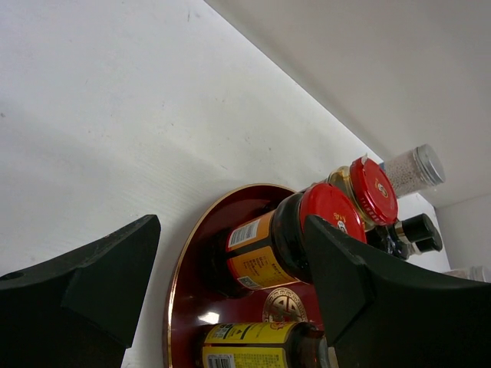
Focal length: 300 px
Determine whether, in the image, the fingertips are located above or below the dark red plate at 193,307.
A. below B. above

B

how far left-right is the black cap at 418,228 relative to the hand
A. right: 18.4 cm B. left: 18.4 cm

A

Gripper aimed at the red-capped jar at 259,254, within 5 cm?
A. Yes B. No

B

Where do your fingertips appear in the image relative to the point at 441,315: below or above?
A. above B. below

A

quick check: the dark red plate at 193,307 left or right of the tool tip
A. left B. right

A

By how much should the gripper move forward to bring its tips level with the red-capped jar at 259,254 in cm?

1.8 cm

